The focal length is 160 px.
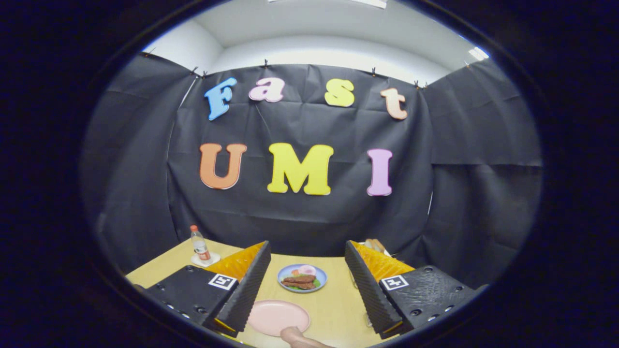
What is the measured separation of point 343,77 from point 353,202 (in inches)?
37.85

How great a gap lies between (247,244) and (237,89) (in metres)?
1.176

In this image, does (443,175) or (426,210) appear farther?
(426,210)

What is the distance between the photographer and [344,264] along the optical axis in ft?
2.174

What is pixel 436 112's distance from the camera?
725mm

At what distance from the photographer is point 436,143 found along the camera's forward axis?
769 mm

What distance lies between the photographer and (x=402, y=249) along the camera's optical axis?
0.860 meters

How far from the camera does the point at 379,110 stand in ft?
2.797

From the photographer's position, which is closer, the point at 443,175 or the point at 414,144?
the point at 443,175

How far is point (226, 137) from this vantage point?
0.800m

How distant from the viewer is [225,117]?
0.798 metres

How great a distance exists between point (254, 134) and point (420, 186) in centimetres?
108.3

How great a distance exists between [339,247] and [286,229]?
0.344m

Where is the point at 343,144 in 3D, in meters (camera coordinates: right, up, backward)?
(0.167, 0.215, -0.849)

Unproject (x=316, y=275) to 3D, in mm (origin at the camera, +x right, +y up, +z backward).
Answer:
(11, -484, -547)

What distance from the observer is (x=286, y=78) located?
2.718 ft

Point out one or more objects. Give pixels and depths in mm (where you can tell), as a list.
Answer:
- small bottle [199,245]: 437 mm
- pink plate [279,316]
- wooden table [333,304]
- blue plate [286,274]: 536 mm
